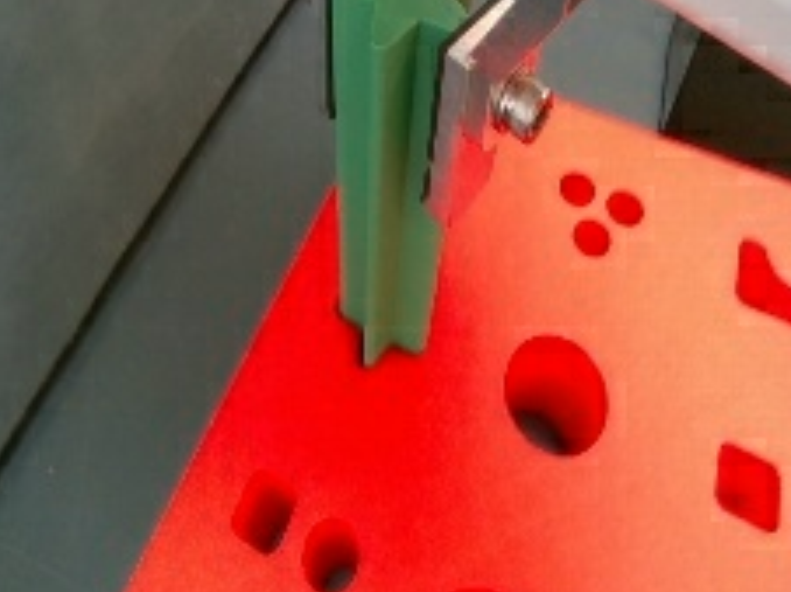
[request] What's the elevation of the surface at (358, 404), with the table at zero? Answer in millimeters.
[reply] 49 mm
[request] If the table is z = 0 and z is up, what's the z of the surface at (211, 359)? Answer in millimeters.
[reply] 0 mm
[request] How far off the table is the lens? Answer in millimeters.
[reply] 232 mm
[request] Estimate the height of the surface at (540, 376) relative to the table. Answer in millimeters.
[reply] 31 mm
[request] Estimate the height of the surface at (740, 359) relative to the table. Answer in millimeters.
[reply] 48 mm
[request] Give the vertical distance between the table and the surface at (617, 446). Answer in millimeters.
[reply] 48 mm
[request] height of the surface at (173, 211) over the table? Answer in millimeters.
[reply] 0 mm
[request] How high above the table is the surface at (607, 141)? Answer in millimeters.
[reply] 49 mm
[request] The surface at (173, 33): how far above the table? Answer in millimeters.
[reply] 38 mm
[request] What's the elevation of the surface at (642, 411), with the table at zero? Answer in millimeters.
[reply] 48 mm
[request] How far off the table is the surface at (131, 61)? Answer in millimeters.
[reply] 44 mm
